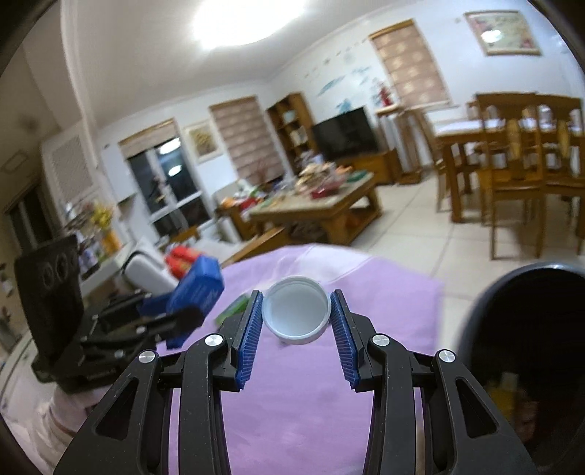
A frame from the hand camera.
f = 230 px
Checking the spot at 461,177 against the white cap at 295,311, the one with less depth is the white cap at 295,311.
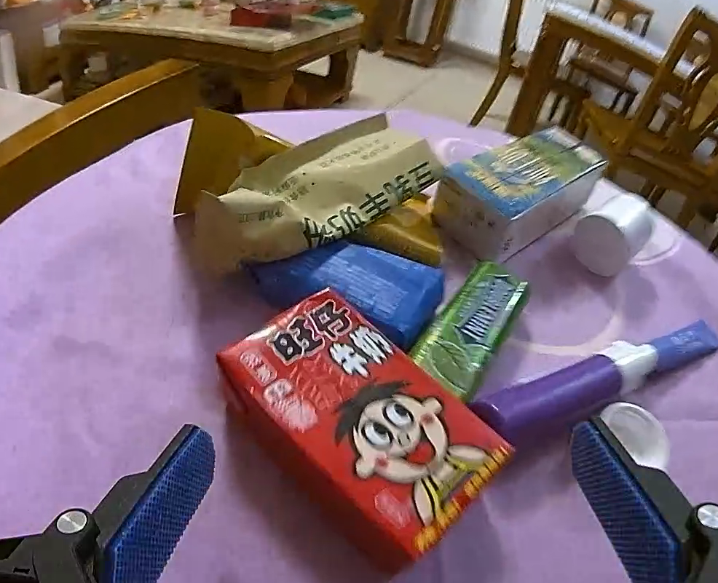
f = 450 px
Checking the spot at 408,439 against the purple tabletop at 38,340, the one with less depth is the spot at 408,439.
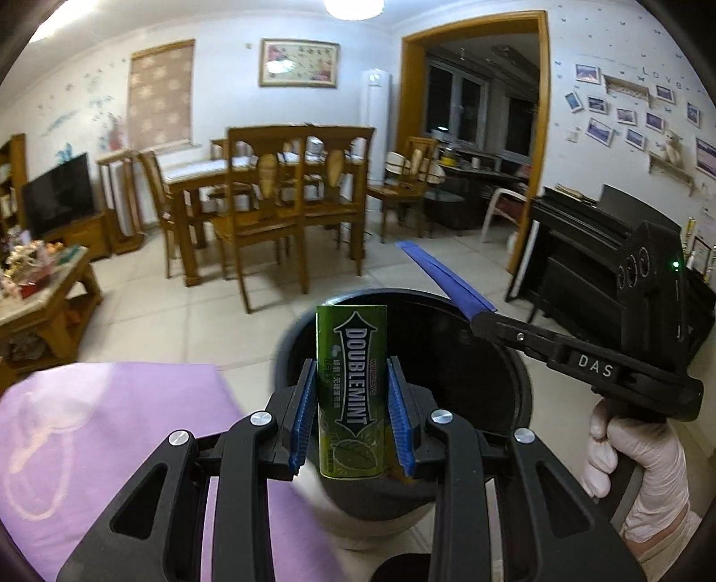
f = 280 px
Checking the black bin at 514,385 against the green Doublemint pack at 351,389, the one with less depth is the green Doublemint pack.
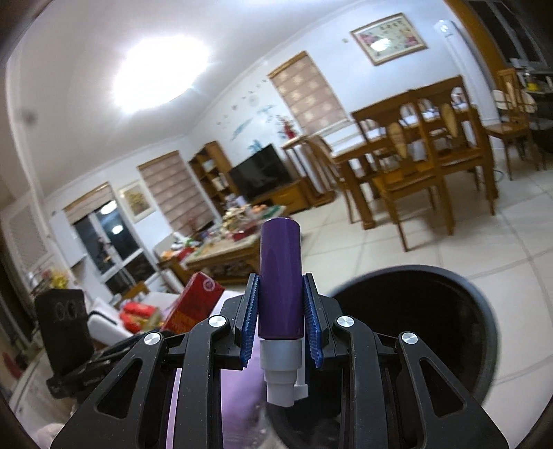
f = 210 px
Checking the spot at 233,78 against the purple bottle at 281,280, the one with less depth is the purple bottle at 281,280.
